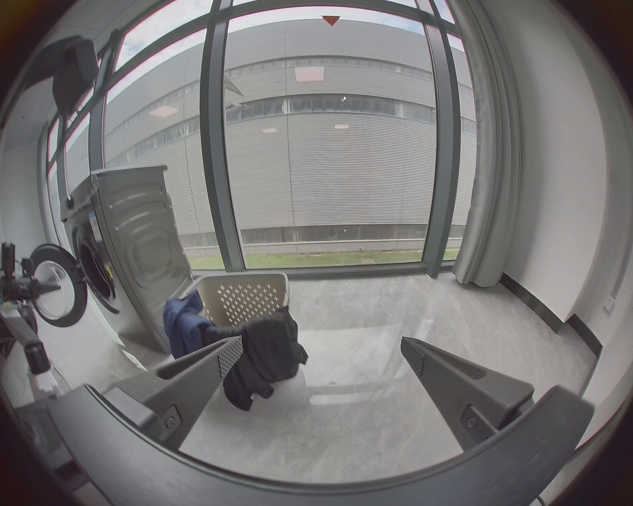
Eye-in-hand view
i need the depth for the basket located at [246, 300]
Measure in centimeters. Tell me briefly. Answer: It's roughly 68 centimetres from the lens.
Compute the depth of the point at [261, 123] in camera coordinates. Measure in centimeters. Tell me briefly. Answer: Roughly 88 centimetres from the viewpoint.
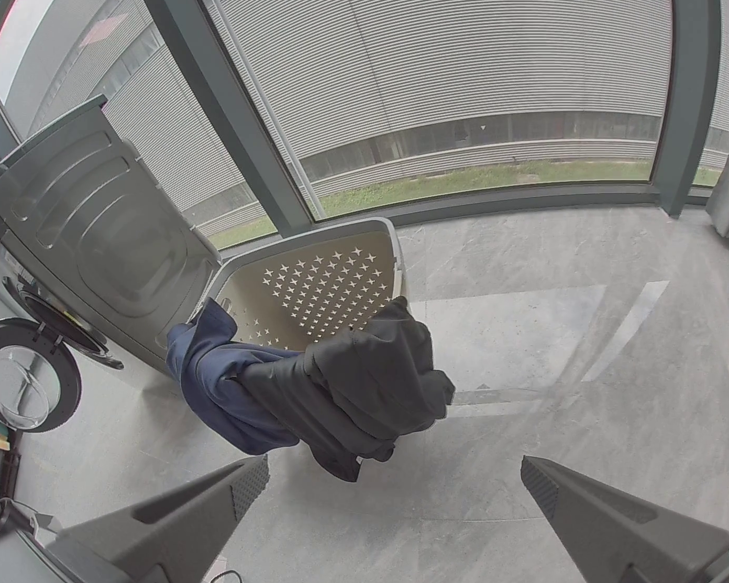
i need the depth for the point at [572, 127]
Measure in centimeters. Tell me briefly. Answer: It's roughly 72 centimetres from the lens.
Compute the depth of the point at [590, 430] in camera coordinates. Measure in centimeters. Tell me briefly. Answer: Roughly 39 centimetres from the viewpoint.
